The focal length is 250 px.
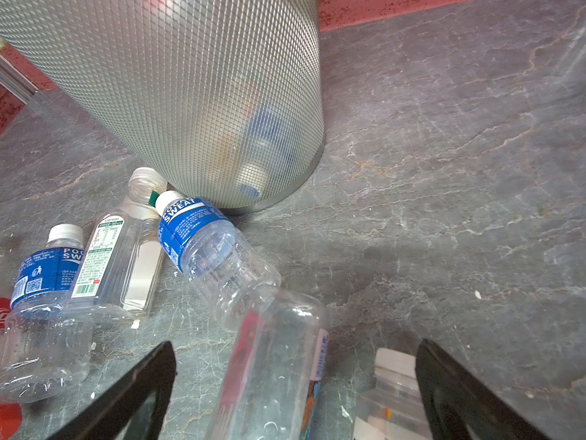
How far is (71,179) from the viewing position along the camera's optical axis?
40.1cm

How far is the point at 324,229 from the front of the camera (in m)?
0.264

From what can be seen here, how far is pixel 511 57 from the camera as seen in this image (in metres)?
0.316

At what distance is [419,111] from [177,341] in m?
0.368

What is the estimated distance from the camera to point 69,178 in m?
0.405

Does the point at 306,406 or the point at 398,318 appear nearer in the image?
the point at 306,406

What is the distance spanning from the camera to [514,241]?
0.219 m

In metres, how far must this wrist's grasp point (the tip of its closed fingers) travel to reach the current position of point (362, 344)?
0.138

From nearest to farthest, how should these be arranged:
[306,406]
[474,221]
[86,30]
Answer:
[86,30] < [306,406] < [474,221]

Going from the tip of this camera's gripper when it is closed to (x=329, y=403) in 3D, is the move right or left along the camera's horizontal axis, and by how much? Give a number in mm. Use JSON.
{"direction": "right", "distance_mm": 30}

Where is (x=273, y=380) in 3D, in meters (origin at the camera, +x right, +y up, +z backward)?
(-0.013, -0.095, -0.160)

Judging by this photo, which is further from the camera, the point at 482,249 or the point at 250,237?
the point at 250,237

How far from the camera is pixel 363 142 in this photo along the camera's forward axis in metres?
0.305

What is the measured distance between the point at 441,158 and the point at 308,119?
155mm

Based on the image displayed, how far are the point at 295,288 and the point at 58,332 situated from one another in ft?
0.707

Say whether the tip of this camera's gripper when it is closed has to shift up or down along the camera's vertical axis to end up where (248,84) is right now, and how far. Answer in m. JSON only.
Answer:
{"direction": "up", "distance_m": 0.140}

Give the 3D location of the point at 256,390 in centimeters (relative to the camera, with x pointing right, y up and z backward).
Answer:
(-2.3, -10.0, -15.8)

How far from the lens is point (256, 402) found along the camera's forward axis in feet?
0.509

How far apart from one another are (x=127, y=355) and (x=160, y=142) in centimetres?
20.1

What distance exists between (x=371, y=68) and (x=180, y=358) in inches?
16.68

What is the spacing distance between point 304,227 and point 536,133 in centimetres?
26.4

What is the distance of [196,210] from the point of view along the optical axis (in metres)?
0.234

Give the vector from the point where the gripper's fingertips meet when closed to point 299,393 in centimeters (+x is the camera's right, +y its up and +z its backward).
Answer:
(0.6, -5.1, -5.8)

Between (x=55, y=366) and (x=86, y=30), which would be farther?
(x=55, y=366)

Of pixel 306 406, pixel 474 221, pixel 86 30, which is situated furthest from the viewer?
pixel 474 221

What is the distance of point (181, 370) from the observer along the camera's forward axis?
231 mm

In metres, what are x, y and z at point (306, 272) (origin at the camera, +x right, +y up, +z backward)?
(0.013, -0.048, -0.247)
